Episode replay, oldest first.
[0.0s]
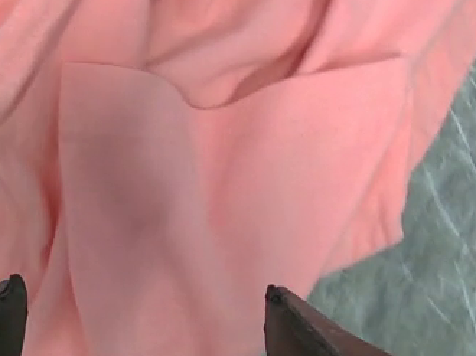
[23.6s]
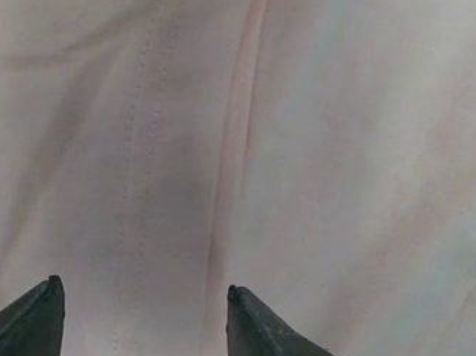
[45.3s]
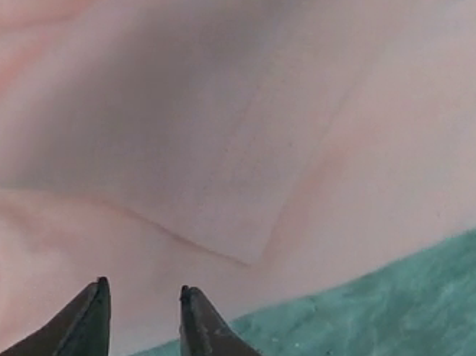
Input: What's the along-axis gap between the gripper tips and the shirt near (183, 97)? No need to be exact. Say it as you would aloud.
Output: seven centimetres
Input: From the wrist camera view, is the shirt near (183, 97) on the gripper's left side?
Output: no
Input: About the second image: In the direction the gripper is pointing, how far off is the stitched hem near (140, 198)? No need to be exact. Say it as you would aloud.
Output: three centimetres
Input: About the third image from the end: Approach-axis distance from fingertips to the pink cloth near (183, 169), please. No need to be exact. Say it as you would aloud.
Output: nine centimetres
